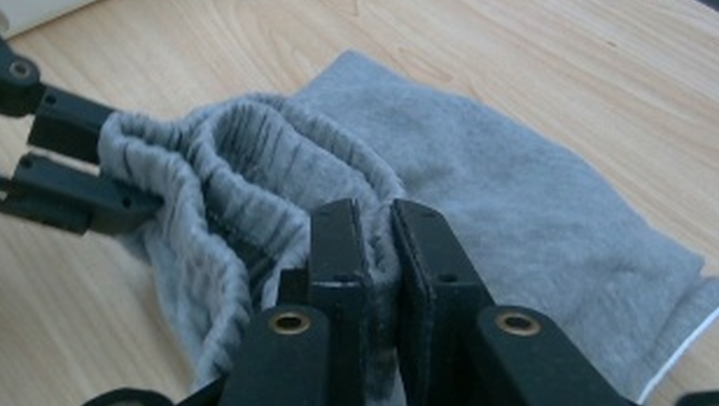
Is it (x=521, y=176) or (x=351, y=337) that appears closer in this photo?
(x=351, y=337)

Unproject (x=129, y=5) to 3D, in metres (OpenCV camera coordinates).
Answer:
(-0.141, -0.121, 0.302)

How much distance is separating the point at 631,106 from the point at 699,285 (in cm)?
12.9

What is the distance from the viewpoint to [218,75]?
27.7cm

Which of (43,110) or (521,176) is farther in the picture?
(521,176)

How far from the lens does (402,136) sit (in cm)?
21.6

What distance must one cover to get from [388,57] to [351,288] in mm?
240

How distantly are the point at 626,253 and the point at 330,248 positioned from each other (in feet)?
0.474

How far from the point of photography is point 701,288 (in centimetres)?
19.7

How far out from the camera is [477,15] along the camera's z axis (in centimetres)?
32.4

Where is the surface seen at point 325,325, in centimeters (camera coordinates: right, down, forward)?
(-0.5, 1.7, 6.9)

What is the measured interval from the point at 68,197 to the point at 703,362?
24.2cm

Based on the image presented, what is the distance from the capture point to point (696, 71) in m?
0.312

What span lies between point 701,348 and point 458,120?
0.452ft

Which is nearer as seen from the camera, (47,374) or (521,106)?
(47,374)

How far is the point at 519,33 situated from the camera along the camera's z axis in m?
0.318

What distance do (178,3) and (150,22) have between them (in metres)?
0.023

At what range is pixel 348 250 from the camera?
8.5 centimetres

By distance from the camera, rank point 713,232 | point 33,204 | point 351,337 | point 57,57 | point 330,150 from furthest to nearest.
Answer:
1. point 57,57
2. point 713,232
3. point 330,150
4. point 33,204
5. point 351,337

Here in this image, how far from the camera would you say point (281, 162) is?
6.13 inches

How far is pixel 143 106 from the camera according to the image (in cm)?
26.0

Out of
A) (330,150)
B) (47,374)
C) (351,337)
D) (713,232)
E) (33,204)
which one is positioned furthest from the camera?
(713,232)

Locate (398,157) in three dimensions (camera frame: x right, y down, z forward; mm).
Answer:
(15, -18, 207)
